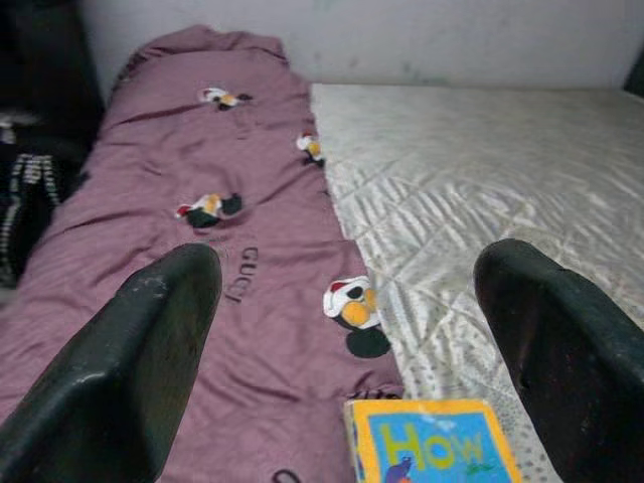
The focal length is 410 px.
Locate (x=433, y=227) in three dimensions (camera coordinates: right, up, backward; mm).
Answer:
(187, 25, -708)

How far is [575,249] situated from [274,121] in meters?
0.65

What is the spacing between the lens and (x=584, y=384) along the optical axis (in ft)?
0.21

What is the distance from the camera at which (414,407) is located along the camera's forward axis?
1.382ft

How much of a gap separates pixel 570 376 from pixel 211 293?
75mm

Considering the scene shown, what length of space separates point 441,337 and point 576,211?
46.6 centimetres

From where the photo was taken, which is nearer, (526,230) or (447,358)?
(447,358)

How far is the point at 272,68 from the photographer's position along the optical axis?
1.09m

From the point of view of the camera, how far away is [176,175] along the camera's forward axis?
0.74m

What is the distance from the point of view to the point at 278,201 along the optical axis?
2.261 ft

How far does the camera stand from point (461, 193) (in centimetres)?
80.5

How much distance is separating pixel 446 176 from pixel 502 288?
0.81m

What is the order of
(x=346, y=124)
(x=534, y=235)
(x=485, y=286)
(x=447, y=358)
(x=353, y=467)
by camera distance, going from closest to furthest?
(x=485, y=286)
(x=353, y=467)
(x=447, y=358)
(x=534, y=235)
(x=346, y=124)

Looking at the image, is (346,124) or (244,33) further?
(244,33)

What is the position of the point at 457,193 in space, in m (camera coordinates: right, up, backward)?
(0.260, 0.095, -0.803)

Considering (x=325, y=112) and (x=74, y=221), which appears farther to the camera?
(x=325, y=112)

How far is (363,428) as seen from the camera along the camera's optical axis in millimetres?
395

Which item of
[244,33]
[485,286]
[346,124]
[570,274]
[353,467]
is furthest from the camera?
[244,33]

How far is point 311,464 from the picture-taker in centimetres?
33.5

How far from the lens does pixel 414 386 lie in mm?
461

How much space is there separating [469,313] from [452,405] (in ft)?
0.52

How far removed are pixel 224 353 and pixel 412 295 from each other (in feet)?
0.88

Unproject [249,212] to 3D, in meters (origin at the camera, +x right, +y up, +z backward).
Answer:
(-0.122, 0.047, -0.657)
